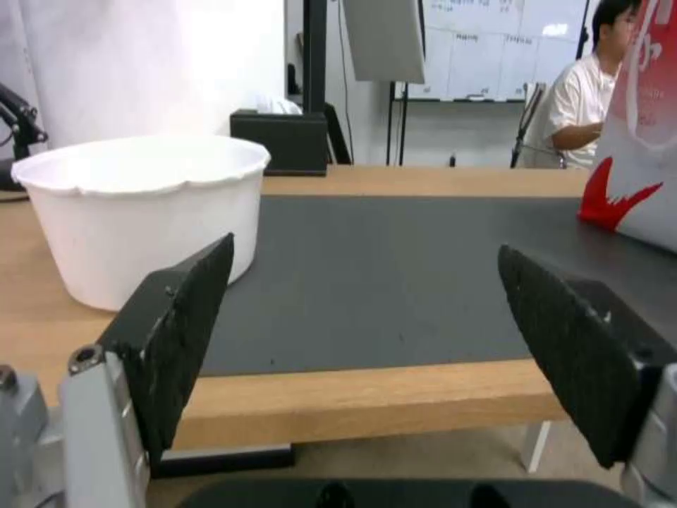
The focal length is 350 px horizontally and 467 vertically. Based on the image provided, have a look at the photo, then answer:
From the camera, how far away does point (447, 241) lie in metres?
0.485

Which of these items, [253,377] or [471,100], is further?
[471,100]

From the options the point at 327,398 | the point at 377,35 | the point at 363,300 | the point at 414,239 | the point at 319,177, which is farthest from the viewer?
the point at 377,35

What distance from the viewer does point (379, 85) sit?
2.931 m

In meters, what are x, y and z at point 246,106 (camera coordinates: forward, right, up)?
(0.812, -0.217, 0.266)

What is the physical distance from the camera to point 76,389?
0.069 metres

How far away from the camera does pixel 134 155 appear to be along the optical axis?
0.436 metres

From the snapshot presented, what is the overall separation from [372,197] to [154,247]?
1.385 ft

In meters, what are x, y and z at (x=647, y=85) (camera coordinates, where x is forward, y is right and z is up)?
(0.430, 0.393, 0.162)

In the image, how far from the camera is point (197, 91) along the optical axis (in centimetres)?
78.9

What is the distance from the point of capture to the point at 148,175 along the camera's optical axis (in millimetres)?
444

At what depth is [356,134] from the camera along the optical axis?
3062 mm

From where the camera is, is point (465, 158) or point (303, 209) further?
point (465, 158)

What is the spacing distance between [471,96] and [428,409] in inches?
118.85

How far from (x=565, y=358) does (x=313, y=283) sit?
0.299m

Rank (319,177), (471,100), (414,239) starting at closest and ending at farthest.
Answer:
(414,239)
(319,177)
(471,100)

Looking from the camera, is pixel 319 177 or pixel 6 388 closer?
pixel 6 388

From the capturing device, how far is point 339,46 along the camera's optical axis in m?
2.802

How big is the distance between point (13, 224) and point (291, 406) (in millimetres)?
492

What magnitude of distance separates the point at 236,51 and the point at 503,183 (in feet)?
2.136

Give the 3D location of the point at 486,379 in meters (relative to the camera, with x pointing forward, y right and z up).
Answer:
(0.274, 0.120, -0.075)

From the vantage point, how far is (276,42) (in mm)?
781

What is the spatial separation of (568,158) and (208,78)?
1.958m
